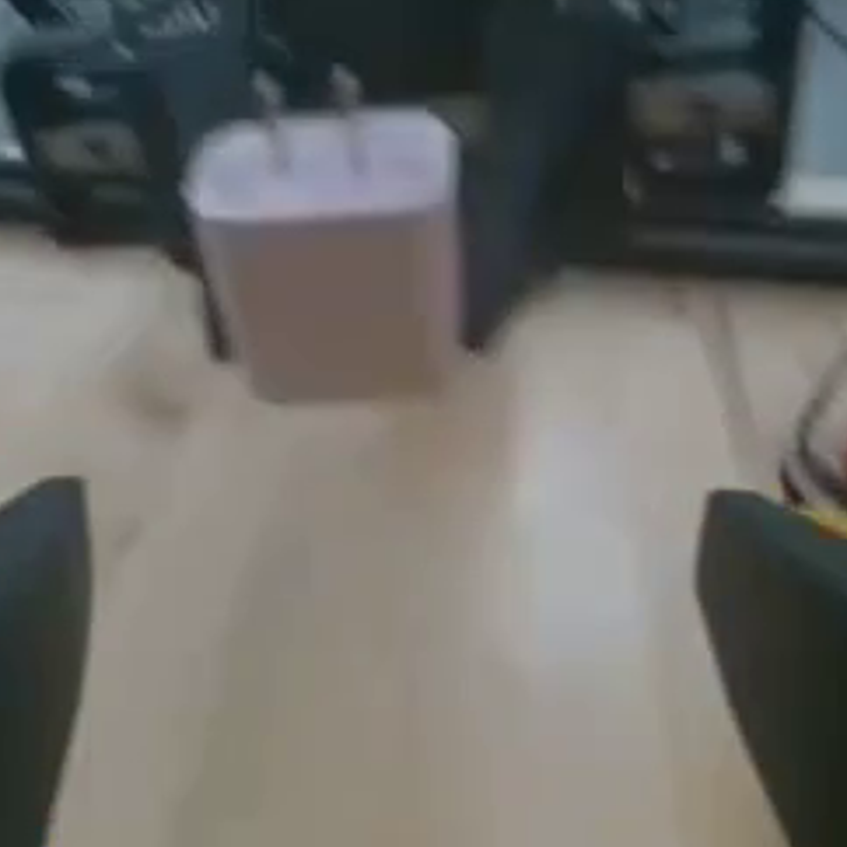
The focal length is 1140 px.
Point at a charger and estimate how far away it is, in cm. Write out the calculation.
Pixel: (323, 250)
Edges: (317, 112), (337, 402)
Size in pixels = sqrt((337 - 317)**2 + (402 - 112)**2) = 291 px
Actual size ~ 5.0 cm
Depth = focal length * actual size / size in pixels = 1140 * 5.0 / 291 = 19.6 cm
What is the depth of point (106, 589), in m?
0.405
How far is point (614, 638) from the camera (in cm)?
38.9
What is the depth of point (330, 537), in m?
0.435
